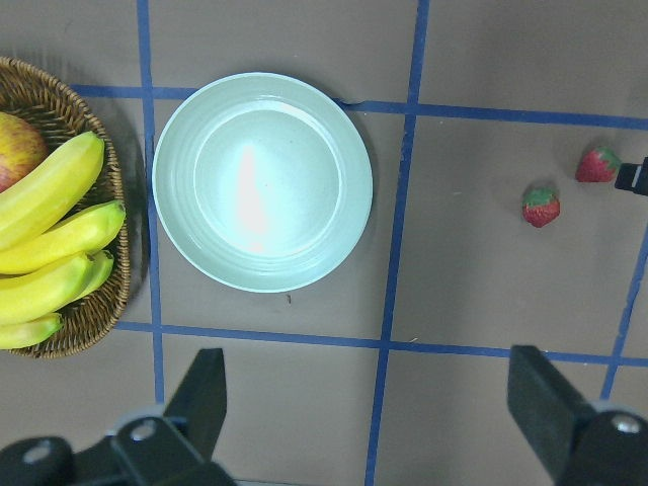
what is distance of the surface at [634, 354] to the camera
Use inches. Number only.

19.2

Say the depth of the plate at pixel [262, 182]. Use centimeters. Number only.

44.1

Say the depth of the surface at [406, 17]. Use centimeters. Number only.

40.1

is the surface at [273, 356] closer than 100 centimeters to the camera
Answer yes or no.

yes

